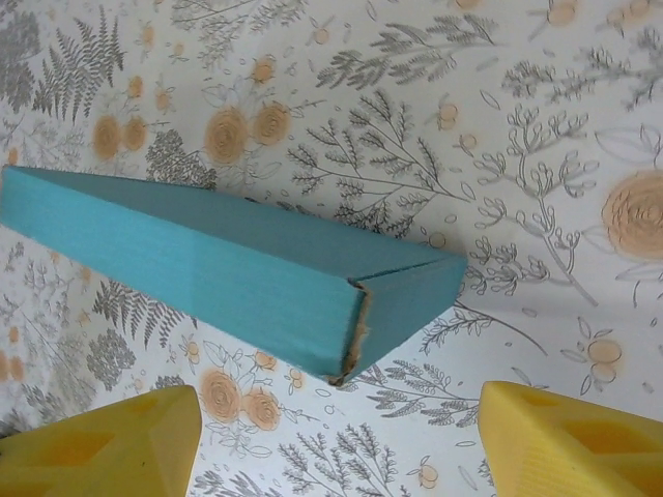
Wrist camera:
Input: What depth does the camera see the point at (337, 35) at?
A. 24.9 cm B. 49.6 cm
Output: A. 24.9 cm
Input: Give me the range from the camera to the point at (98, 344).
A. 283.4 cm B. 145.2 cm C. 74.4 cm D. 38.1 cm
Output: D. 38.1 cm
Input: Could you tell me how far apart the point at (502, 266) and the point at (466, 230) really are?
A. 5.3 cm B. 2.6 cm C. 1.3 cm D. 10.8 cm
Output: B. 2.6 cm
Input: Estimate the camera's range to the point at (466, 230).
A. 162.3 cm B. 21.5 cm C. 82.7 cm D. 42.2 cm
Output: B. 21.5 cm
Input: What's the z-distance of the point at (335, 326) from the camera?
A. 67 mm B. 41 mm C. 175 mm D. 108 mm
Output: D. 108 mm
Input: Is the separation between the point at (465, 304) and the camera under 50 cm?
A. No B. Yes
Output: B. Yes
